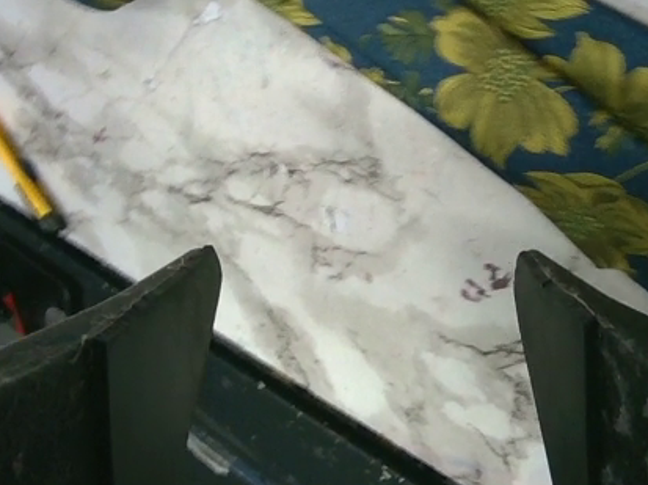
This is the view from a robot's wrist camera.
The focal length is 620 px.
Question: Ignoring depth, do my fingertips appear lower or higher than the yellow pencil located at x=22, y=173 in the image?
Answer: lower

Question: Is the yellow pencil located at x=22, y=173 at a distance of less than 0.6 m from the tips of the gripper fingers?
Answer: yes

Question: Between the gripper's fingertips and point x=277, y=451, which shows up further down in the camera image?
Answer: point x=277, y=451

